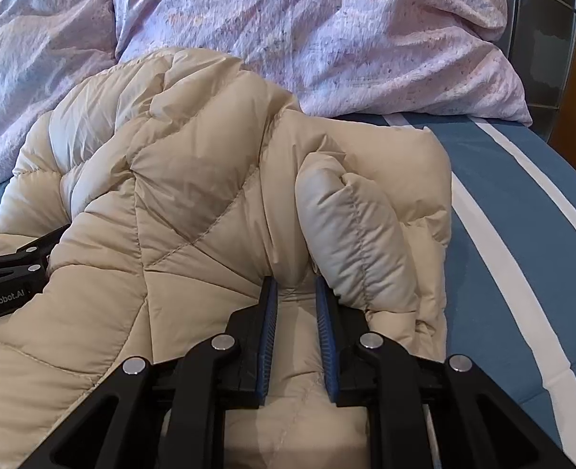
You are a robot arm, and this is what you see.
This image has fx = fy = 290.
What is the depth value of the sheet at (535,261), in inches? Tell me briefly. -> Relative to the camera, the sheet at (535,261) sits at a depth of 6.0in.
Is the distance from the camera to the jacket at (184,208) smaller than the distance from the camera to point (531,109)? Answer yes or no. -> Yes.
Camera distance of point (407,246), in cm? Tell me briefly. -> The estimated depth of point (407,246) from the camera is 10.3cm.
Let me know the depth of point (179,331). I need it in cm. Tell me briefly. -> Point (179,331) is at a depth of 9.6cm.
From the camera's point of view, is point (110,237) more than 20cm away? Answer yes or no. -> No.
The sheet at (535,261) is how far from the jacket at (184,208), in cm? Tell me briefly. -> Between the jacket at (184,208) and the sheet at (535,261), the distance is 22.3cm.
